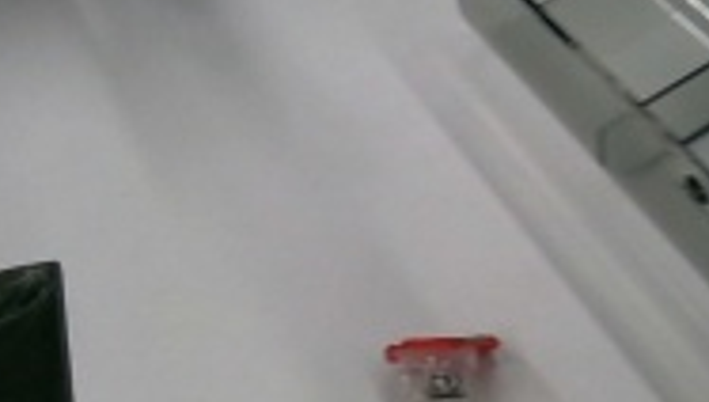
**Which one is farther, camera-wise: the spot at (161, 214) or the spot at (278, 362)?**
the spot at (161, 214)

**What's the depth of the spot at (642, 316) in this frame?**
17.6 cm

**Of the spot at (28, 339) and the spot at (248, 108), which lies nearer to the camera?**
the spot at (28, 339)

**Give the depth of the spot at (92, 127) relative to the camera.**
24.9 cm

**Determine the distance from the spot at (278, 362) to the spot at (28, 339).**
11.9 cm

**The spot at (642, 316) and the spot at (248, 108): distance?**
12.2 cm

**Compute the depth of the spot at (1, 149) in camera coordinates.**
25.4 cm

**How far would I have to move to get from the spot at (1, 149) to the spot at (92, 127) in a straight line?**
3.0 cm

